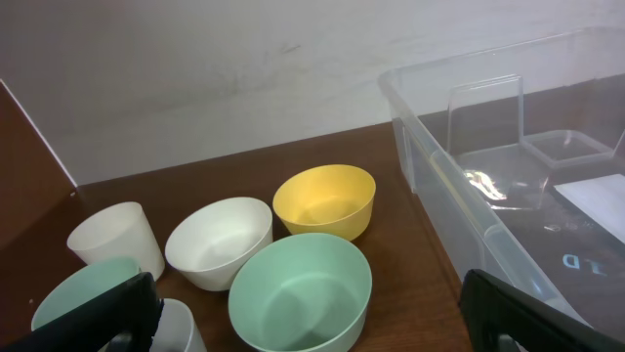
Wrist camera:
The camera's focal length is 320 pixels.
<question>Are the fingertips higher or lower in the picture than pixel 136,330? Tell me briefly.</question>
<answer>In the picture, the fingertips appear higher than pixel 136,330.</answer>
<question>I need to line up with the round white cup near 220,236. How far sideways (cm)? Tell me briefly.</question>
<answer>Something like 11.5 cm left.</answer>
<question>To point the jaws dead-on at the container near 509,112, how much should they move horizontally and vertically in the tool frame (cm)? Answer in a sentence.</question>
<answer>It's 26.9 cm right and 4.0 cm down in the gripper's frame.</answer>
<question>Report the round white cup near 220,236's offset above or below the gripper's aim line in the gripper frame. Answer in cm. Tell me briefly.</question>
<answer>It's 16.6 cm down.</answer>
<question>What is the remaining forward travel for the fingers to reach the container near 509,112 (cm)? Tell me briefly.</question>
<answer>Close to 35.8 cm.</answer>
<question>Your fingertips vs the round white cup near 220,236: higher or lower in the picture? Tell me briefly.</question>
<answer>The fingertips are lower in the picture.</answer>
